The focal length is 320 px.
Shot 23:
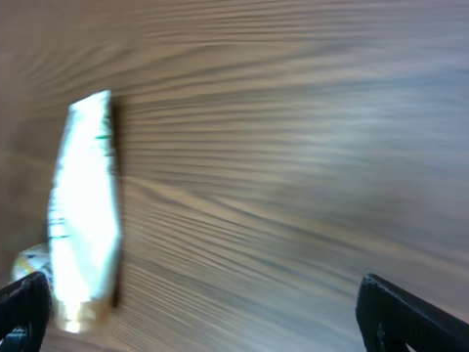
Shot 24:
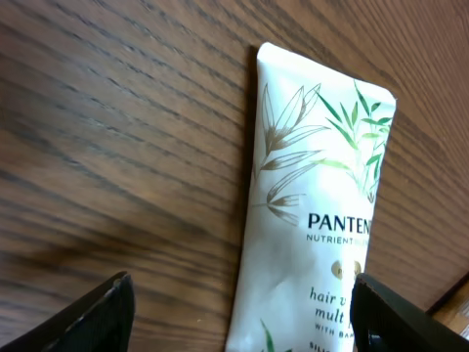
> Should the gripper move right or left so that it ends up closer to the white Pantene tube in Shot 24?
right
